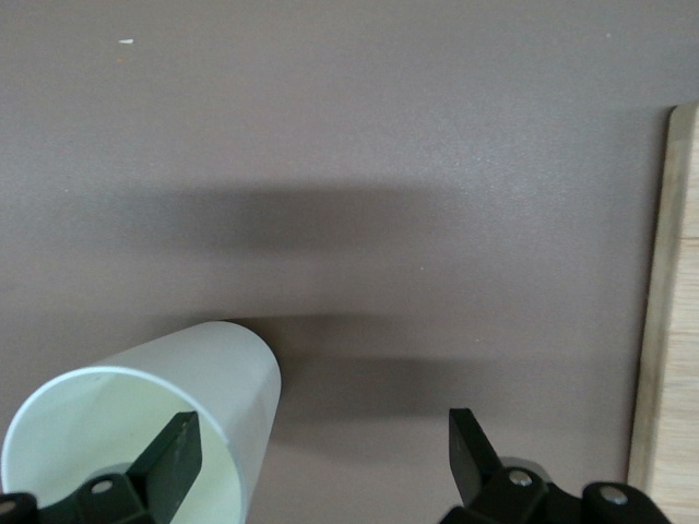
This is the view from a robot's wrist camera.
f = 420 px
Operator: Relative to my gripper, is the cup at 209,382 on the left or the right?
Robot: Left.
